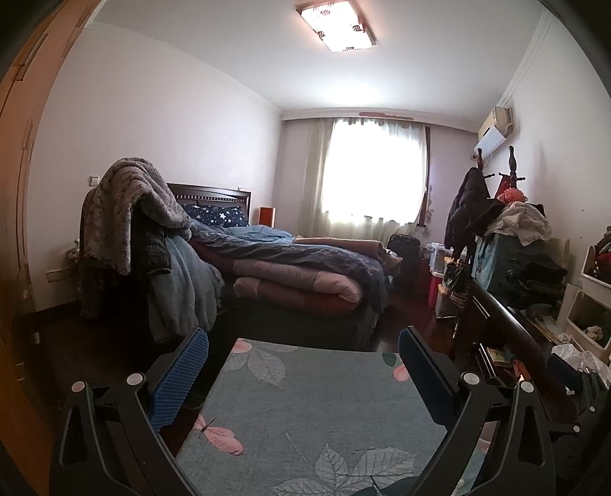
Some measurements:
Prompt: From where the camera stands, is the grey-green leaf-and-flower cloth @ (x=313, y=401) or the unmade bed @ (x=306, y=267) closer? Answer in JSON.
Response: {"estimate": "grey-green leaf-and-flower cloth"}

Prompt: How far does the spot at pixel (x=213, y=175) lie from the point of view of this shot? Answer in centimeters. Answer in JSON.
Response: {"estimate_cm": 259.5}

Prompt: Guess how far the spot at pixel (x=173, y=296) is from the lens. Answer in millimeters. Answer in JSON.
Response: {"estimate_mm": 687}

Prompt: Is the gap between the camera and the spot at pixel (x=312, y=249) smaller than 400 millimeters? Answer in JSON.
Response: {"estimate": false}

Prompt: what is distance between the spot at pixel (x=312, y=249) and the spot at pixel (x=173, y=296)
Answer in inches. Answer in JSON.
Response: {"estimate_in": 22.4}

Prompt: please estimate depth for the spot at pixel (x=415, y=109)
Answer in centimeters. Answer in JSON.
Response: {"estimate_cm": 251.5}

